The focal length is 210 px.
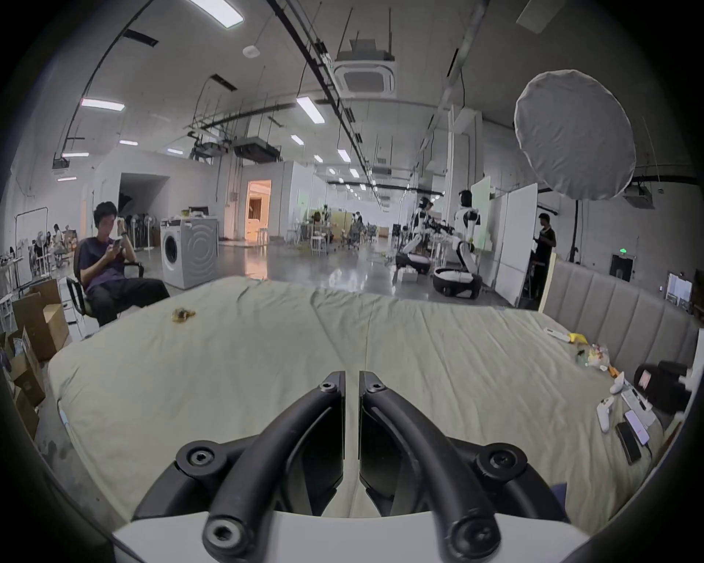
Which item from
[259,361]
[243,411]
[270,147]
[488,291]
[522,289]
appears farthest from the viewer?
[270,147]

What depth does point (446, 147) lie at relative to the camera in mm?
5531

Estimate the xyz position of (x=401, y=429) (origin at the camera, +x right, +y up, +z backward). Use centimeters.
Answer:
(1.7, -5.2, -6.1)

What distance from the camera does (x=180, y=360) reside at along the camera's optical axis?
377 millimetres

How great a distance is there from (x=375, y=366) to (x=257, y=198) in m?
7.57

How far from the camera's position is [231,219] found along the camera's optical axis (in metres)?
6.46

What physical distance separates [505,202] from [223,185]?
800.1 cm

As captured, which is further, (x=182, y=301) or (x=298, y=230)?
(x=298, y=230)

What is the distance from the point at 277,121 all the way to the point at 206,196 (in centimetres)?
361.8

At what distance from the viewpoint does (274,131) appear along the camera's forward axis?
575.8cm

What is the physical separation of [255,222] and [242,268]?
12.823 feet

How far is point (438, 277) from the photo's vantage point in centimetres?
275.4

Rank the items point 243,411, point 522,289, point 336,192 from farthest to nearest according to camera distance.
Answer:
point 336,192 → point 522,289 → point 243,411

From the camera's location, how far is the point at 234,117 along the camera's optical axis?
12.225 feet

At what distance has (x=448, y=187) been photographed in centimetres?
520.0

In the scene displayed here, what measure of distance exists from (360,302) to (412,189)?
22.331 ft

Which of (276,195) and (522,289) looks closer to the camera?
(522,289)

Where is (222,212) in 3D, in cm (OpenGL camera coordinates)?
(-454.2, 244.1, -611.4)

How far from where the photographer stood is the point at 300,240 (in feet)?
21.13

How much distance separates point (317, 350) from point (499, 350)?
0.60m

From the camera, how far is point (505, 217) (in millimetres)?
2757

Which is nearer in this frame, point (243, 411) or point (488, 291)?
point (243, 411)

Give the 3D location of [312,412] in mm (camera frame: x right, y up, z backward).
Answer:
(-16, -51, -71)
